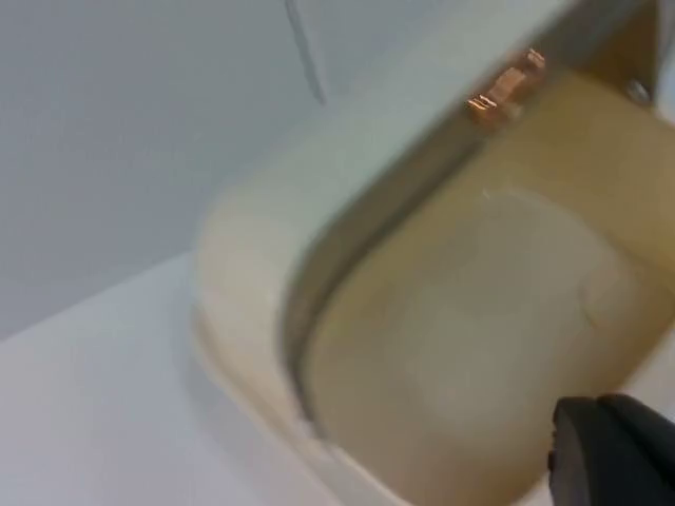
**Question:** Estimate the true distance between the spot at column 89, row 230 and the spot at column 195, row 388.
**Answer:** Approximately 17.3cm.

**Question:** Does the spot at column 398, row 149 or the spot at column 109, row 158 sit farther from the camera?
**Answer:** The spot at column 109, row 158 is the more distant one.

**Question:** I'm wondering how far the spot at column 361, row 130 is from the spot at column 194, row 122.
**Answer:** The distance is about 28.1cm.

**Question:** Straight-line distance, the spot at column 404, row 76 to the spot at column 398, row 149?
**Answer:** Estimated: 5.0cm.

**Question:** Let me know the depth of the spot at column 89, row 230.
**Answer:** It's roughly 57.2cm from the lens.

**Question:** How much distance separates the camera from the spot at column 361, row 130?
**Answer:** 30.4cm or so.

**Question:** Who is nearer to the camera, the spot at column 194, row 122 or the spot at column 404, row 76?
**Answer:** The spot at column 404, row 76 is the nearer one.

